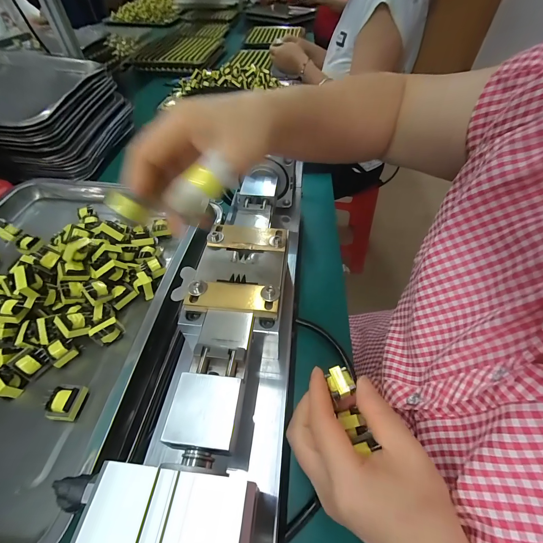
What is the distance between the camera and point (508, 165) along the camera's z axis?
0.609ft

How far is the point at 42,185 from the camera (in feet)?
1.35

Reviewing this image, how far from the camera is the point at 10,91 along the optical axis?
21.40 inches

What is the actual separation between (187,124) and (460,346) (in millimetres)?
238

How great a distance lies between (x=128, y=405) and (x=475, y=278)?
12.12 inches

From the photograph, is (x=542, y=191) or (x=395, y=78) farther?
(x=395, y=78)

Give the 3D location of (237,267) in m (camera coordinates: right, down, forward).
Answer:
(-0.031, -0.004, 0.253)

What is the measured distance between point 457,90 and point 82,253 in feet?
1.28

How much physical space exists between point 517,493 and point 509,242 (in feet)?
0.48

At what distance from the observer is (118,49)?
44.94 inches

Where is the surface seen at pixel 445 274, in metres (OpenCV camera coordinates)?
(0.137, 0.002, 0.219)

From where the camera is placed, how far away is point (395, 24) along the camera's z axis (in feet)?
2.10

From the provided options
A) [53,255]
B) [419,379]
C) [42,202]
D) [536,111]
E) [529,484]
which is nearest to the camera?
[529,484]

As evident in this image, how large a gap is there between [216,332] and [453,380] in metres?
0.17

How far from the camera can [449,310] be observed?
220 mm

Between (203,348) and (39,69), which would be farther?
(39,69)

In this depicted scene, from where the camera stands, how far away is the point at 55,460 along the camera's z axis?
20.6 centimetres

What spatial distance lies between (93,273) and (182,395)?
190 millimetres

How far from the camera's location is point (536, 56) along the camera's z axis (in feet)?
0.63

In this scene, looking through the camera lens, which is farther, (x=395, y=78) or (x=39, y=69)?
(x=39, y=69)

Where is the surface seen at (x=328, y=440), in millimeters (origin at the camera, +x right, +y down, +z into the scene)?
(36, 106, 174)

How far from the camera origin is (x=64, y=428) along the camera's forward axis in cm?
22.4

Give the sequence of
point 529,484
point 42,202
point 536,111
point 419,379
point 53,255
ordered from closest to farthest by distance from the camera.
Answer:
1. point 529,484
2. point 536,111
3. point 419,379
4. point 53,255
5. point 42,202
